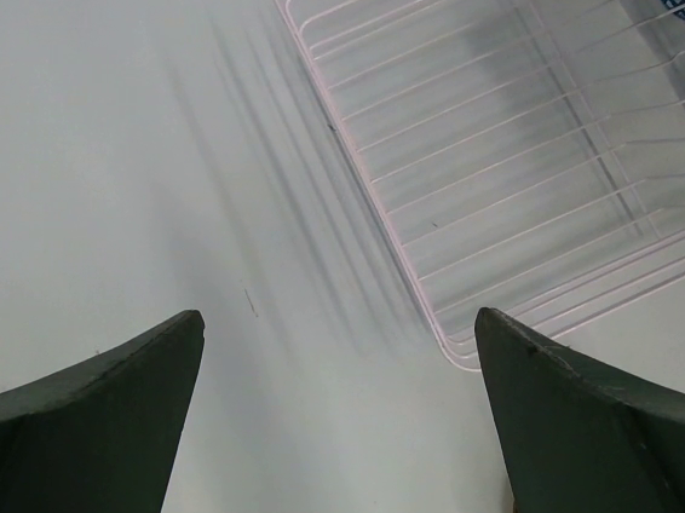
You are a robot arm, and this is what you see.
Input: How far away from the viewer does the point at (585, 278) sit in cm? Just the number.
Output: 39.7
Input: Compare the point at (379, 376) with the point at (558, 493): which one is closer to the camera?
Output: point at (558, 493)
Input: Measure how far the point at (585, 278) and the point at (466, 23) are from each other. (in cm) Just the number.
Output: 25.1
